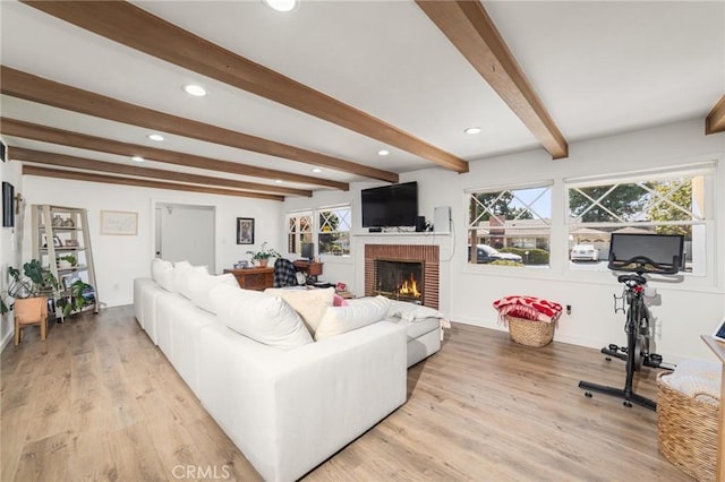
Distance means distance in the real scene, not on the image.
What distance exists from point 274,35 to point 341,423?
2.15 meters

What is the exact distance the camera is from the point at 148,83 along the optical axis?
2.13 meters

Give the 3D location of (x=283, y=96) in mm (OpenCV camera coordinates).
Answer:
(-535, -982, 2070)

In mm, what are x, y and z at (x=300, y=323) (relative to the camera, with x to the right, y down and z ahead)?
(-361, 480, 1781)

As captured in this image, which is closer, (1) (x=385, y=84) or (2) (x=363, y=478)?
(2) (x=363, y=478)

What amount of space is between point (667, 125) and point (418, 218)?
9.36 ft

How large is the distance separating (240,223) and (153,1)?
20.2 feet

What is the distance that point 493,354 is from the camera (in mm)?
3195

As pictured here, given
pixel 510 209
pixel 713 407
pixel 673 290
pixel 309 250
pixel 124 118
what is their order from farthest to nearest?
pixel 309 250, pixel 510 209, pixel 673 290, pixel 124 118, pixel 713 407

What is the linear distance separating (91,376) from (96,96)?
2314 millimetres

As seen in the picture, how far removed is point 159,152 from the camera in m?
3.70

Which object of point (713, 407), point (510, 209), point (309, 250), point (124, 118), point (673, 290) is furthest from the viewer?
point (309, 250)

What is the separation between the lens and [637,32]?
1.63m

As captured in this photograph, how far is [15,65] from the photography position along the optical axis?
1896mm

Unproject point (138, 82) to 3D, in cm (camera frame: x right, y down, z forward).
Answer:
(-155, -110, 211)

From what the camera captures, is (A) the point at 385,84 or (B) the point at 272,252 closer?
(A) the point at 385,84

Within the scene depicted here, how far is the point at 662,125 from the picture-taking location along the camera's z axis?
2.95 metres

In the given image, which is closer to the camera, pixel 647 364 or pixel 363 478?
pixel 363 478

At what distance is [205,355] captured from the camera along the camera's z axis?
195cm

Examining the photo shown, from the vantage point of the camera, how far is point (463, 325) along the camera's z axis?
428 cm

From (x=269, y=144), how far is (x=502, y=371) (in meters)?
3.31

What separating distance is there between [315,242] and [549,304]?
15.5ft

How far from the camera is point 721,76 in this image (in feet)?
6.75
